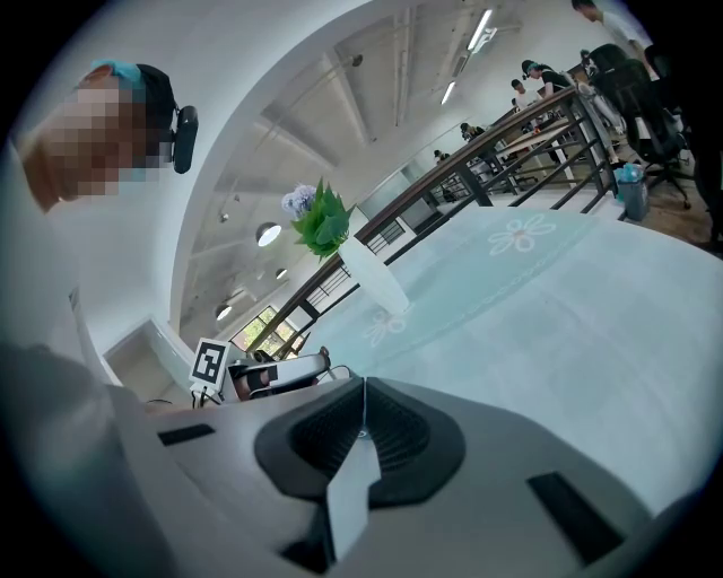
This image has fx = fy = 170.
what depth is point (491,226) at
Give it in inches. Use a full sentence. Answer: From the viewpoint of this photo, point (491,226) is 15.6 in away.
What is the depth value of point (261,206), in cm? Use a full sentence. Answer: The range from the camera to point (261,206) is 349.5 cm.
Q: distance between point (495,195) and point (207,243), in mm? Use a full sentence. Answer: The segment joining point (495,195) and point (207,243) has a length of 5730 mm.
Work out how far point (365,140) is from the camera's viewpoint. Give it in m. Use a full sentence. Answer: Measured from the camera, point (365,140) is 4.315 m away.
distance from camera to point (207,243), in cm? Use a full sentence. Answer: Point (207,243) lies at roughly 273.4 cm from the camera.
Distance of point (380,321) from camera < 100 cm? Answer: Yes.
